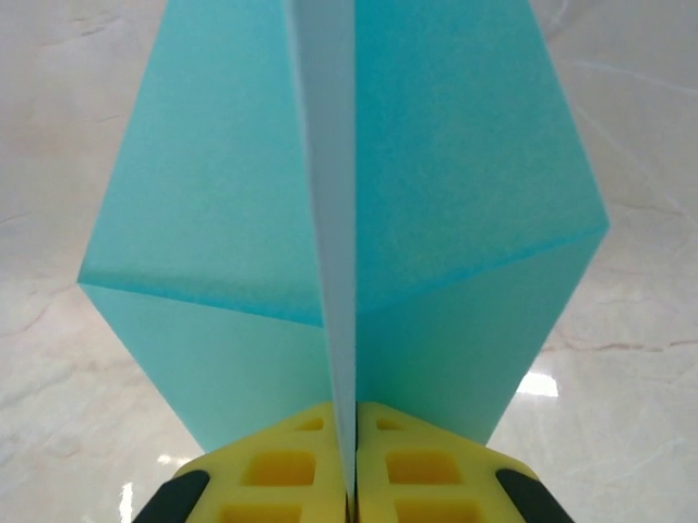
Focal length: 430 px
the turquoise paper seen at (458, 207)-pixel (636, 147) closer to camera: turquoise paper seen at (458, 207)
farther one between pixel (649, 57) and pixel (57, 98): pixel (57, 98)
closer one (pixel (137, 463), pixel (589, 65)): pixel (589, 65)
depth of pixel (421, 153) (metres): 0.09
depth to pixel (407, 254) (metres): 0.09
